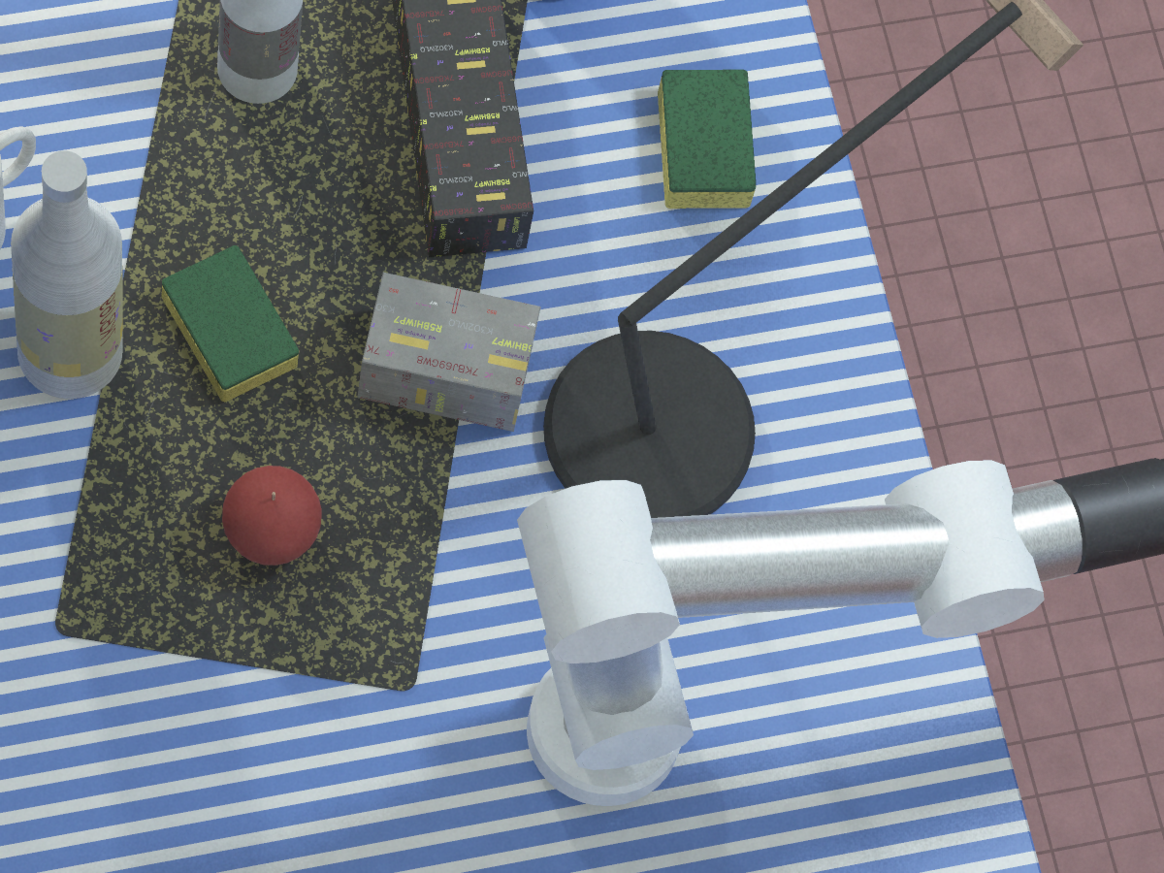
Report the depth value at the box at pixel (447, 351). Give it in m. Around 3.12 metres.
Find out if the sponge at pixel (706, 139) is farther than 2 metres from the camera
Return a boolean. True
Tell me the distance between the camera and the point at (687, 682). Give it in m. Around 3.11 metres.
